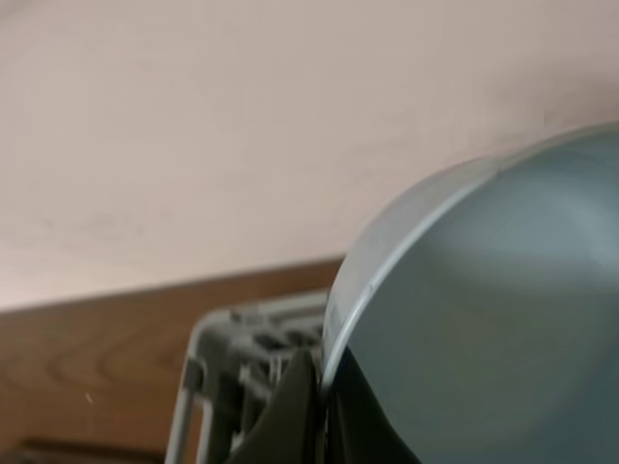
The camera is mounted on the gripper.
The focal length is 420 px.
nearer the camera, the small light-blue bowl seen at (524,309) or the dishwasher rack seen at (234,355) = the small light-blue bowl
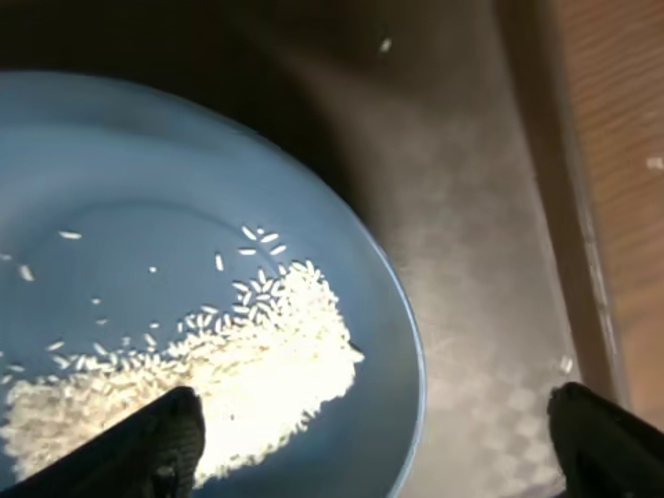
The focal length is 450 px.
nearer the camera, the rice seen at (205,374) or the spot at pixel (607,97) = the spot at pixel (607,97)
